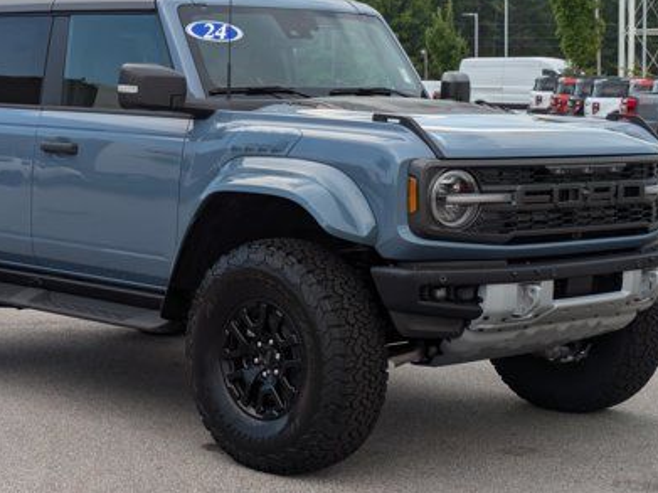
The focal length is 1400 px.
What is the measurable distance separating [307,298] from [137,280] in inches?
50.1

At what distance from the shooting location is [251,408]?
578cm

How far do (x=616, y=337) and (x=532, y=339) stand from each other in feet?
3.62

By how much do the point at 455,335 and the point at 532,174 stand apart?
2.34ft

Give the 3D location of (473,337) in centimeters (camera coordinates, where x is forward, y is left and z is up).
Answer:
(539, -55, -35)

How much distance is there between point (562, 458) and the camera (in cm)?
601

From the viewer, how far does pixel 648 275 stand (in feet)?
19.5

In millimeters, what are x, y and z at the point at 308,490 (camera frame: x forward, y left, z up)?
(5469, 79, -944)

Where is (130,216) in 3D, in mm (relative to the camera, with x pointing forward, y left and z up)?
(6354, 904, 137)

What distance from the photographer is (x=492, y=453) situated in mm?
6087

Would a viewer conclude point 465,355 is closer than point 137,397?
Yes

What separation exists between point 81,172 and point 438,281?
6.96 feet

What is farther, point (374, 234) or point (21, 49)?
point (21, 49)

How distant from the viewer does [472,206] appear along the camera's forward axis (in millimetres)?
5354

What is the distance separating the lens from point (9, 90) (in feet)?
23.6

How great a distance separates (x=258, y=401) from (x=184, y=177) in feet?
3.48

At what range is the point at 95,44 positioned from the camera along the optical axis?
684 centimetres

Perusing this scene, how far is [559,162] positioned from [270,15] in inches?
73.7

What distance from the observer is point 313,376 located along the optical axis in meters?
5.41

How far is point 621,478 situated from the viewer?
18.6 ft
